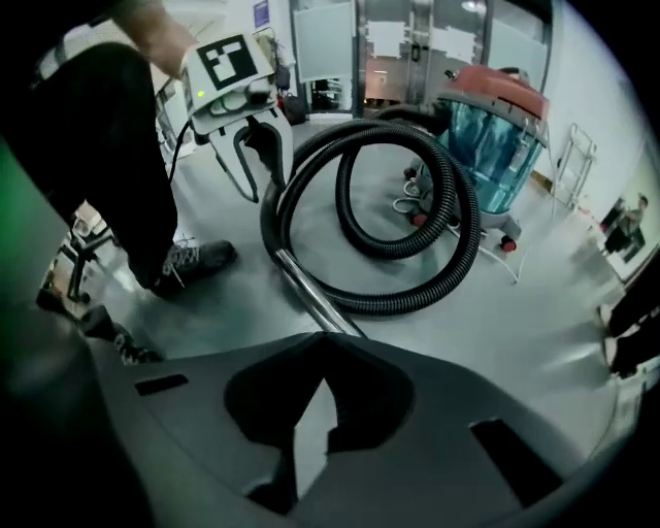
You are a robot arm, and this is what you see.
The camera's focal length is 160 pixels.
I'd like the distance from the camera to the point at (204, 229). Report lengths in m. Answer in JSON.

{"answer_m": 0.461}

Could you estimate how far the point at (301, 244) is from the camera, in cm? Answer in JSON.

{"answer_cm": 38.2}

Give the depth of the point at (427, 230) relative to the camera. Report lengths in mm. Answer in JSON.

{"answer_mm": 232}

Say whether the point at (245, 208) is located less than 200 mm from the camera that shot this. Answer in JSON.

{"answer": false}

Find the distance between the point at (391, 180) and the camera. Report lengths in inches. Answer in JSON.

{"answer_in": 21.9}

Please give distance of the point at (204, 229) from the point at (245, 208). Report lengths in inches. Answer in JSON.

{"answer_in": 6.5}

